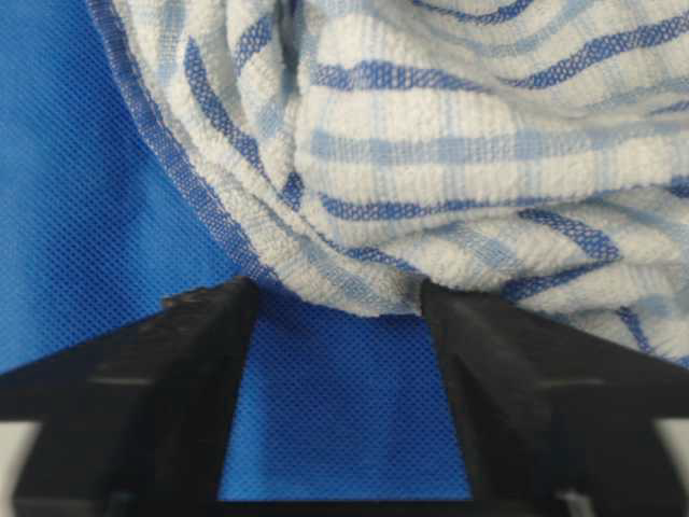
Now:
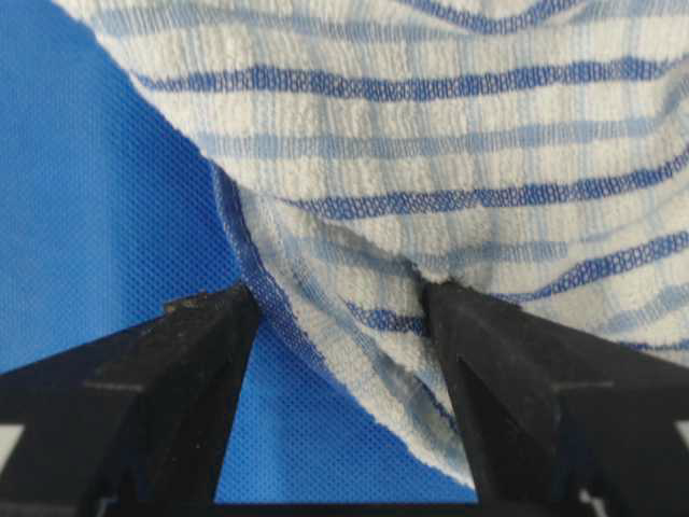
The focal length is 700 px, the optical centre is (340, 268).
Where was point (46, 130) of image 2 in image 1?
out of view
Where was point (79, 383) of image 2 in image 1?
on the gripper
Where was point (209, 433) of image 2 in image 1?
on the gripper
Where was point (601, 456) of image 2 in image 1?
on the gripper
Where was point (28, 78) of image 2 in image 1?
out of view
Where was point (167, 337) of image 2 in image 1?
on the gripper
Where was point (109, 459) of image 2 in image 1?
on the gripper
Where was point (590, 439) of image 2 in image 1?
on the gripper
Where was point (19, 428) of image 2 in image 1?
on the gripper
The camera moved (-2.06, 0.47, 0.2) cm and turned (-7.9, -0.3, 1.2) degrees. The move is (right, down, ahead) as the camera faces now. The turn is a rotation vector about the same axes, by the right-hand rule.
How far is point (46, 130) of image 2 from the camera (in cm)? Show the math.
Match in image 1: out of view, so can't triangulate
Estimated depth ≈ 16.7 cm
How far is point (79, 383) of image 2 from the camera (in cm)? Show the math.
Match in image 1: it moves with the camera, so can't triangulate
Estimated depth ≈ 8.6 cm
